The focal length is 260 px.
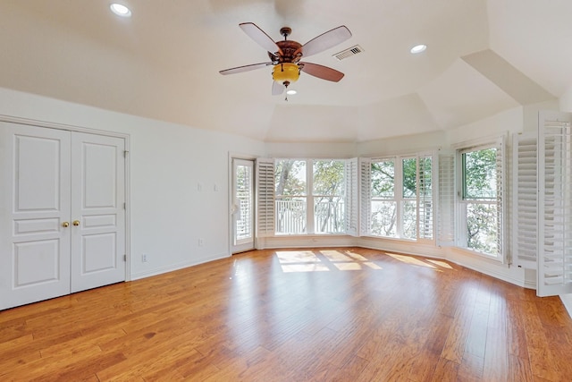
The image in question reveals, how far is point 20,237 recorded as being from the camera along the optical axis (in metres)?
3.05

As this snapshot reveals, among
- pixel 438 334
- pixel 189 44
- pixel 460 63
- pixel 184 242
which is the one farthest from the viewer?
pixel 184 242

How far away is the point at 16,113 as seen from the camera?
9.77 ft

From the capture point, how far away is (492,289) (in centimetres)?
353

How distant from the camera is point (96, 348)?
2.23 metres

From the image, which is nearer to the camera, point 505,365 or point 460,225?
point 505,365

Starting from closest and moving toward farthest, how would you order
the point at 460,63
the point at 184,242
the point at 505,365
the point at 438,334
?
1. the point at 505,365
2. the point at 438,334
3. the point at 460,63
4. the point at 184,242

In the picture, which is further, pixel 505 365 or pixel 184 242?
pixel 184 242

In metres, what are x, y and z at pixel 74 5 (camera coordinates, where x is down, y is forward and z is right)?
(-1.60, 2.28, -1.83)

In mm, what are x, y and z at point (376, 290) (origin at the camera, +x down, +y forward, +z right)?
(1307, 3473, 1195)

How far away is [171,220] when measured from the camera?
4352 millimetres

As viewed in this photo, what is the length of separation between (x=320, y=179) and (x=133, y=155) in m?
3.80

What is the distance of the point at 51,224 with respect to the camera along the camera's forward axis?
3.25m

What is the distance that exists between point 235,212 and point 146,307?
2613 millimetres

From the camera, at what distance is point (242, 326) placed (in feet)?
8.38

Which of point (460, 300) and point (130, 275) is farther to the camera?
point (130, 275)

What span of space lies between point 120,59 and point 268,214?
12.2ft

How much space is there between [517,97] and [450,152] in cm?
134

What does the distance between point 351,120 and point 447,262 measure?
3236 mm

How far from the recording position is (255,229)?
5801 mm

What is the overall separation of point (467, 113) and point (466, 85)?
2.26 feet

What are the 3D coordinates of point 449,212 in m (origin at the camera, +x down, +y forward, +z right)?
(0.39, 4.74, 2.93)

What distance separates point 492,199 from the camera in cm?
421
